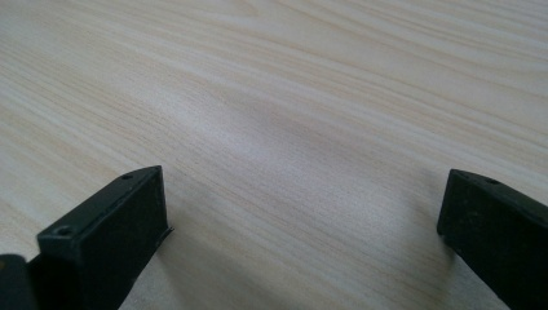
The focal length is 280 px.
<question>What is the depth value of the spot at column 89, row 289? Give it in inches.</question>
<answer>2.0 in, roughly.</answer>
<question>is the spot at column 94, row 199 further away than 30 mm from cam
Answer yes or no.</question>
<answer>yes</answer>
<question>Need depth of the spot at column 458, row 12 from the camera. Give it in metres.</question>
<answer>It's 0.141 m away.</answer>
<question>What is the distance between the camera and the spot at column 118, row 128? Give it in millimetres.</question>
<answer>Roughly 116 mm from the viewpoint.</answer>
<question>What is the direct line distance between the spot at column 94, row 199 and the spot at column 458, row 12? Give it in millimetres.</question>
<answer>About 176 mm.</answer>
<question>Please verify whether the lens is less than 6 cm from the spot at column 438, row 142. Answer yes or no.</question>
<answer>no</answer>
